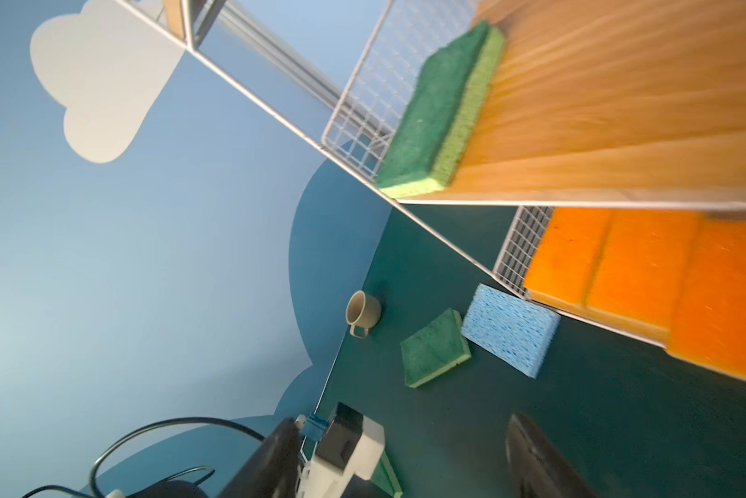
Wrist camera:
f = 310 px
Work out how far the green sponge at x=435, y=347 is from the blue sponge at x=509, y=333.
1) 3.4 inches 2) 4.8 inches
2
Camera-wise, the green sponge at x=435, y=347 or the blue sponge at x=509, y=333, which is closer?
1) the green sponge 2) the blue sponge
2
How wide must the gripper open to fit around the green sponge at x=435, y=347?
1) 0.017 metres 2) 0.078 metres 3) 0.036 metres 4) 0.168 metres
2
